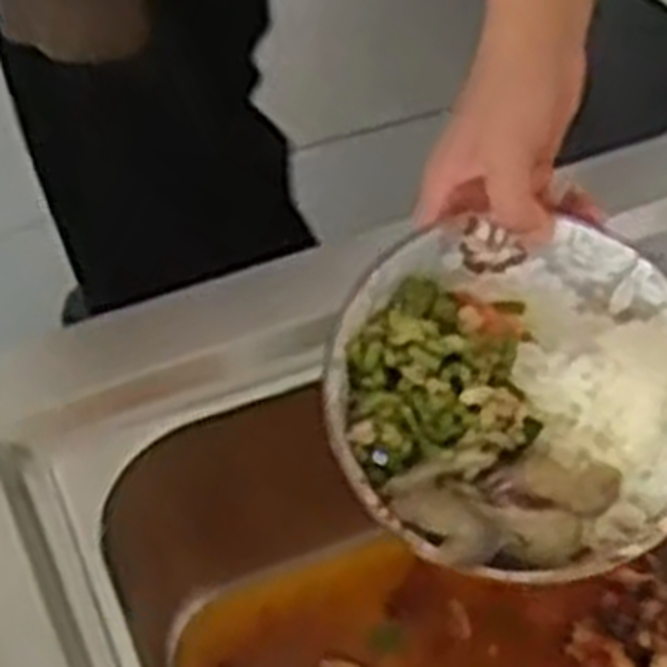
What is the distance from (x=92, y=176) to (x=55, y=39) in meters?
0.233

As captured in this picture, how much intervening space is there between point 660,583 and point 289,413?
0.215 metres

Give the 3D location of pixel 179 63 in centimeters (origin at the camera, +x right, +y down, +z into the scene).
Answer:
(-10.5, -18.5, 103.9)

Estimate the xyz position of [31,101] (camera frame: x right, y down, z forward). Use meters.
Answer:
(-0.216, -0.165, 1.087)

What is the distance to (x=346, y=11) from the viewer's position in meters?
1.677

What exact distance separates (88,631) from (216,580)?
0.154 m

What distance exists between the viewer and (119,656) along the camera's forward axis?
24.03 inches

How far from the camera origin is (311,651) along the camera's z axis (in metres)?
0.753

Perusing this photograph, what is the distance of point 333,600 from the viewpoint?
0.779 metres

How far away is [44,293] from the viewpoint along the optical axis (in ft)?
5.199

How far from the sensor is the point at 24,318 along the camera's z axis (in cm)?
157.5

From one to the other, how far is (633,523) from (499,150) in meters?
0.170

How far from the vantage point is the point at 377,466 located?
60.3 centimetres

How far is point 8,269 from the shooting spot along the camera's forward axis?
1.607 meters

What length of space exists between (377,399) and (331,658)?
0.194m

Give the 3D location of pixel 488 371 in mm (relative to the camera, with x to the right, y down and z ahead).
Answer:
(65, 16, 609)

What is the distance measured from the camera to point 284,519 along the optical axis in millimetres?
780
